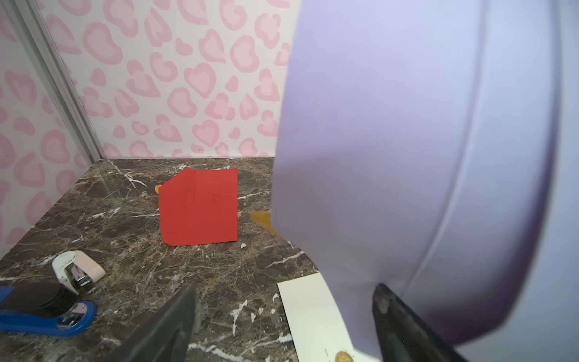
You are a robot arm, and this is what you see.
Is the red envelope less than 50 cm from the gripper's fingertips?
Answer: yes
